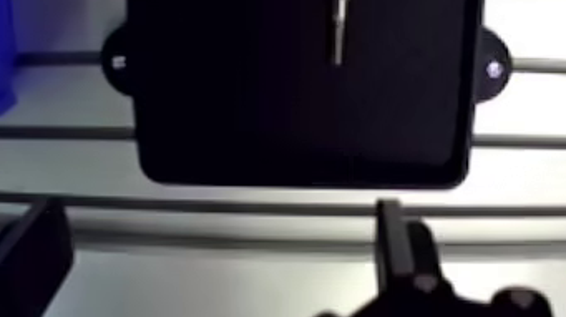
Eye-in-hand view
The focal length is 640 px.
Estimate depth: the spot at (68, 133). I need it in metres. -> 0.406 metres
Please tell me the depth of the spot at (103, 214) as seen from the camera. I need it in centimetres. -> 42.6 centimetres
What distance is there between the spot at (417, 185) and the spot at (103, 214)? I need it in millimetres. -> 211 millimetres
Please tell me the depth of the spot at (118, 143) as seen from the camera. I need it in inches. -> 15.8 inches
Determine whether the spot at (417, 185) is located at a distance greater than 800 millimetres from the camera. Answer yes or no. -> no
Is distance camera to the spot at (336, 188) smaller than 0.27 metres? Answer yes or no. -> no
